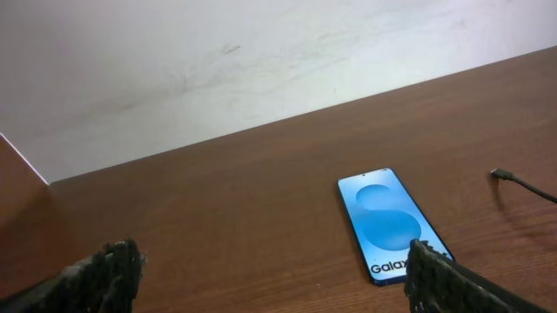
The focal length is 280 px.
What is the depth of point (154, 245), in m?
0.38
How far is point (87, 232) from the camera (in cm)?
45.3
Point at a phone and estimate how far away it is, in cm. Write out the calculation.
Pixel: (387, 218)
Endpoints: (356, 236), (422, 212)
Apparent size = √((422 − 356)² + (236 − 212)²) = 70 px
True size ≈ 7.4 cm
Depth = focal length × true size / apparent size = 280 × 7.4 / 70 = 29.6 cm
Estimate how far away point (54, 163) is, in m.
0.66
